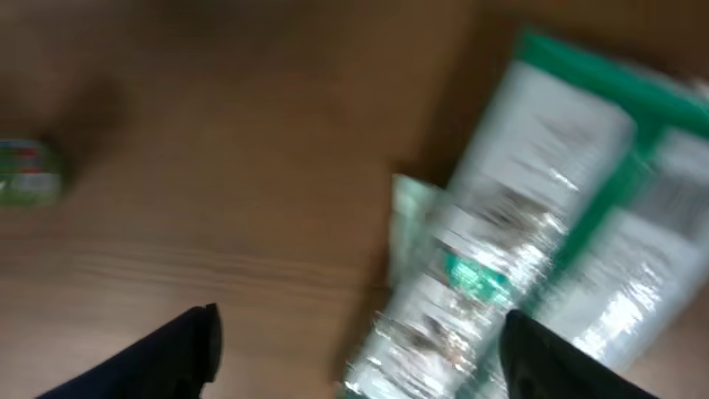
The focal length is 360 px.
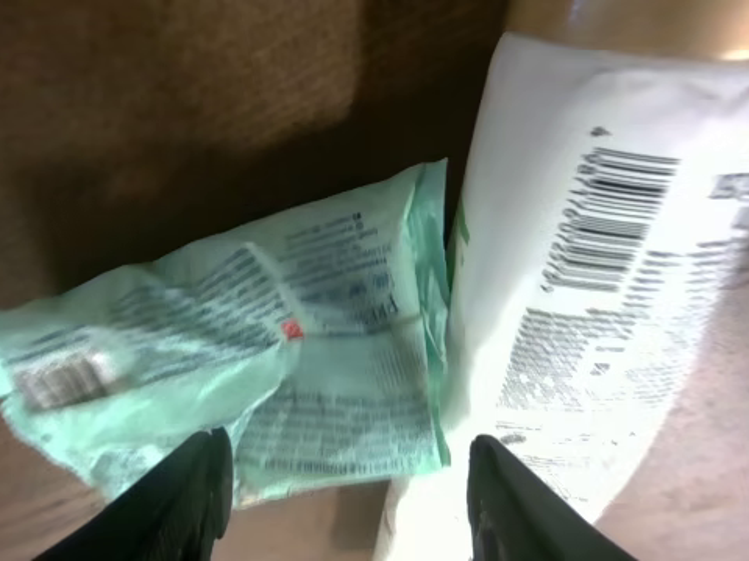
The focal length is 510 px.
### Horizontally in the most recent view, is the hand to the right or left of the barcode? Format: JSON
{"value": "left"}

